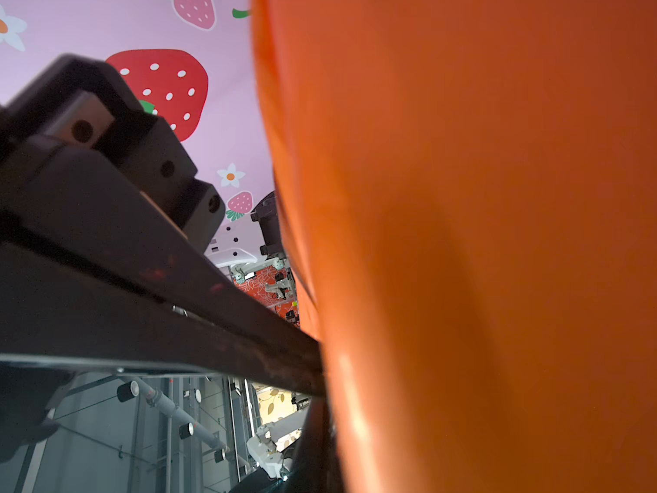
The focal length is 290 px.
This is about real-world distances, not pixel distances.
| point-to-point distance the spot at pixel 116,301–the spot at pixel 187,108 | 648 millimeters |
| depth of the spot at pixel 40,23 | 449 millimeters |
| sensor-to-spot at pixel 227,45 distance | 557 millimeters |
